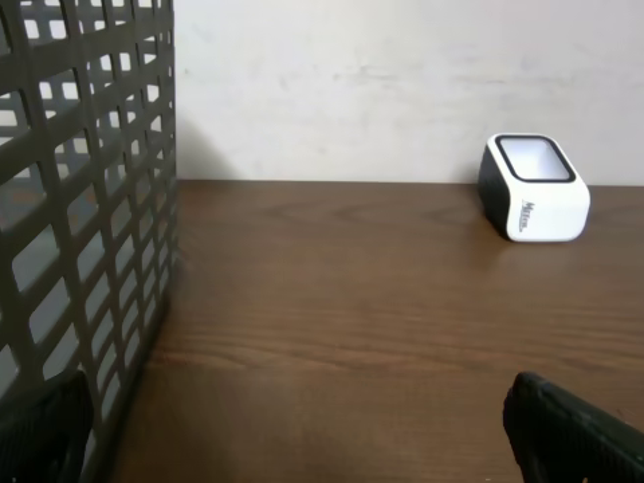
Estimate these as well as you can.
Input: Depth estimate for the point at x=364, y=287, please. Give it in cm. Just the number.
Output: 41.0
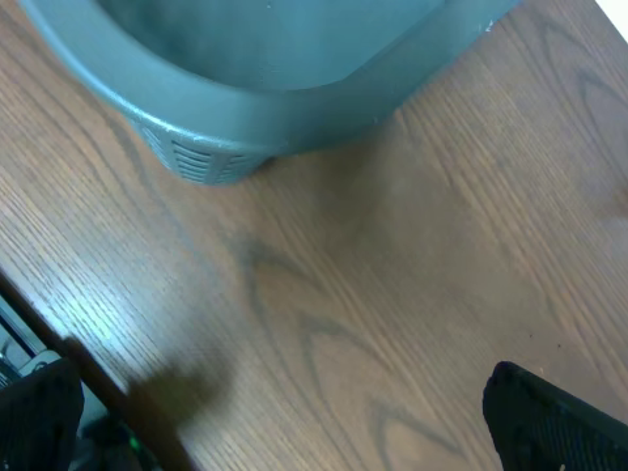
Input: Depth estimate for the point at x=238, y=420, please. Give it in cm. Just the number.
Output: 37.7
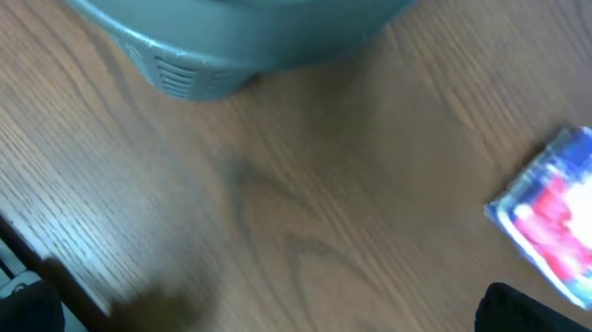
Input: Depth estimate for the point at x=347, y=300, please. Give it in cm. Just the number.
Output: 41.9
